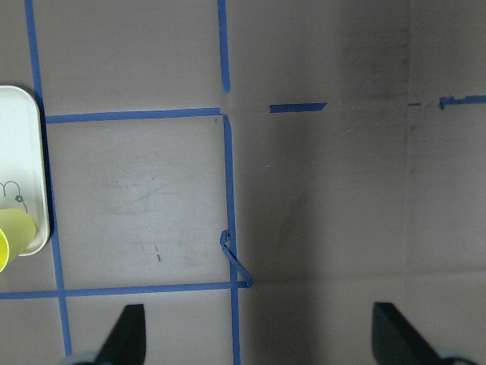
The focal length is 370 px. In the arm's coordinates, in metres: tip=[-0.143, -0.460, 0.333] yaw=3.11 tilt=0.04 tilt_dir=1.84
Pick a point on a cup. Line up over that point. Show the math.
Cup: at (5, 230)
Spot straight below the gripper: (238, 181)
Gap right in the picture ≈ -0.266 m
Gap up in the picture ≈ -0.039 m
Picture right, in the arm's axes = (cos(yaw), sin(yaw)) = (cos(3.11), sin(3.11)) = (-1.000, 0.032)
Picture up, in the arm's axes = (-sin(yaw), cos(yaw)) = (-0.032, -1.000)
Move = gap right · picture right + gap up · picture up = -0.266 · (-1.000, 0.032) + (-0.039) · (-0.032, -1.000) = (0.267, 0.030) m
Target = tip + move = (-0.143, -0.460) + (0.267, 0.030) = (0.124, -0.430) m
Length of the move = √(0.267² + 0.030²) = 0.269 m
Already lined up (within 0.02 m)? 0.269 ≥ 0.02, so no
